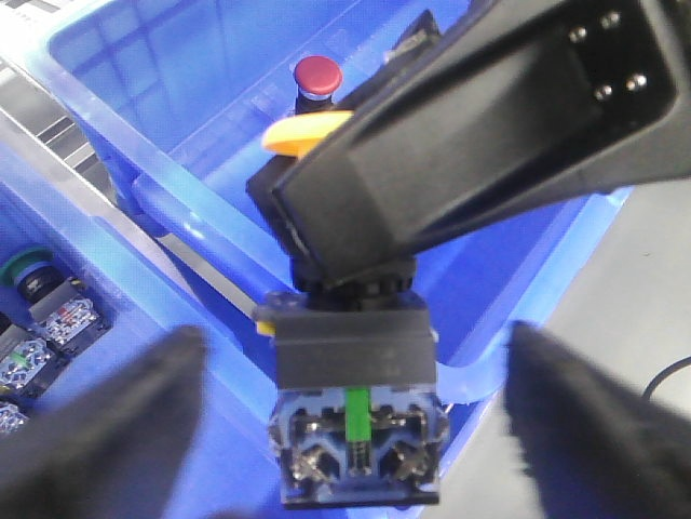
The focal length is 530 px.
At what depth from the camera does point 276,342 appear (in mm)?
105

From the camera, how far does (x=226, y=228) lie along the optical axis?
0.262 m

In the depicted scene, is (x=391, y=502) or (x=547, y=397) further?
(x=391, y=502)

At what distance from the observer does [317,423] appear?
0.354 ft

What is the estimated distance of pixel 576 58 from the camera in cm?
9.6

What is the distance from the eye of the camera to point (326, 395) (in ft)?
0.356

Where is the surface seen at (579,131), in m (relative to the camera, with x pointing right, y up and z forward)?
(0.043, 0.019, 0.098)

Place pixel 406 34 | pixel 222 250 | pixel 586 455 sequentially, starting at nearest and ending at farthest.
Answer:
pixel 586 455 < pixel 406 34 < pixel 222 250

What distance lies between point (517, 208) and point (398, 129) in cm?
2.5

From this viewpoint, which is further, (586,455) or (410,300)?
(410,300)

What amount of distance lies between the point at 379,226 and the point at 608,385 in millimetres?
43

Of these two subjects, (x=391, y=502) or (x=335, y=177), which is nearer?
(x=335, y=177)

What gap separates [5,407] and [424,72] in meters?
0.366

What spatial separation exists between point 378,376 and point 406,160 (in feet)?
0.143

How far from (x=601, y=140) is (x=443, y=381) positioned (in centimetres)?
16.4

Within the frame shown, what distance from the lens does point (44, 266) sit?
0.382 meters

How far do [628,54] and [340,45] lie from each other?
477mm

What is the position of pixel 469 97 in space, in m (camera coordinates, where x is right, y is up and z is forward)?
(0.022, 0.024, 0.093)

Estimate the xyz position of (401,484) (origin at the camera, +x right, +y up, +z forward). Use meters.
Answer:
(0.011, -0.052, 0.110)

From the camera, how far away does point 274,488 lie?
0.358 metres

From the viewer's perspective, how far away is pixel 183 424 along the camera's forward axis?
0.095 metres

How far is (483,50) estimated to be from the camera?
9.2 cm

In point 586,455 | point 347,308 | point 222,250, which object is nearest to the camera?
point 586,455
